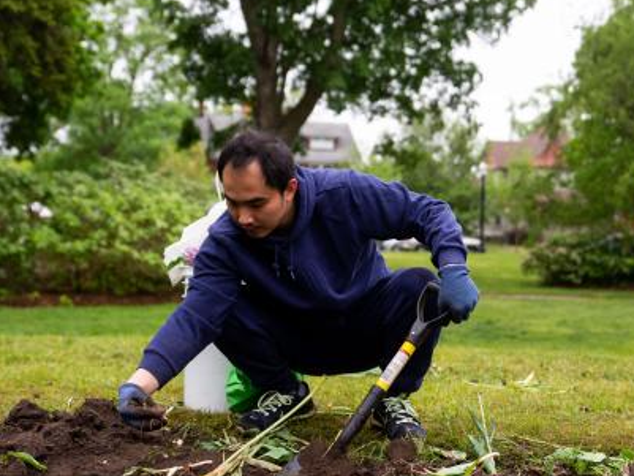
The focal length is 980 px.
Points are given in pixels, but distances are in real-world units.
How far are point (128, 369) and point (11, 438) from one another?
2.46m

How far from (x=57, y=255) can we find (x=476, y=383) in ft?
25.9

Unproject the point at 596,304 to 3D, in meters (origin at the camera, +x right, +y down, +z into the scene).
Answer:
(3.87, 0.92, 13.63)

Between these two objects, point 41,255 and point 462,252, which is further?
point 41,255

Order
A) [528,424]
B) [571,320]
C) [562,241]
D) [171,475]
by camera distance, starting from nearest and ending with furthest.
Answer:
1. [171,475]
2. [528,424]
3. [571,320]
4. [562,241]

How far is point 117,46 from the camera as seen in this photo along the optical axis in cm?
4050

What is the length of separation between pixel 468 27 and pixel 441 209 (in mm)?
17015

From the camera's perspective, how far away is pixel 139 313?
10.7m

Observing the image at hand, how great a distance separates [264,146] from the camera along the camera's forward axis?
3.25 meters

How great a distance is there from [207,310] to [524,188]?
1635 centimetres

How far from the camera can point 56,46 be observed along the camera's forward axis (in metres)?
11.8

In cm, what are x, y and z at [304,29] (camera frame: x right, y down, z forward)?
(-24, -398, 1852)

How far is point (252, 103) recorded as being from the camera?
2008 cm

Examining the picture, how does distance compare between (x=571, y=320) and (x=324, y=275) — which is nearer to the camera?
(x=324, y=275)

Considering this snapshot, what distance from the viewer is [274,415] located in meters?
3.81

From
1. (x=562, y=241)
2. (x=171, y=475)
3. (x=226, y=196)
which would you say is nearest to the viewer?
(x=171, y=475)

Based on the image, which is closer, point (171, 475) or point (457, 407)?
point (171, 475)

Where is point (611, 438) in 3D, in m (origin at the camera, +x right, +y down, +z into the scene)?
(1.13, 0.77, 3.81)

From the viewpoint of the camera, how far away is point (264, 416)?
3799mm

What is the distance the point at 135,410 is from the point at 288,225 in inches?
36.3

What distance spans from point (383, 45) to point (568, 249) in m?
5.35

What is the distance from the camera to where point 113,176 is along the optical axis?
44.8 ft

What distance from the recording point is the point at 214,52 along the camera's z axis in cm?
1940
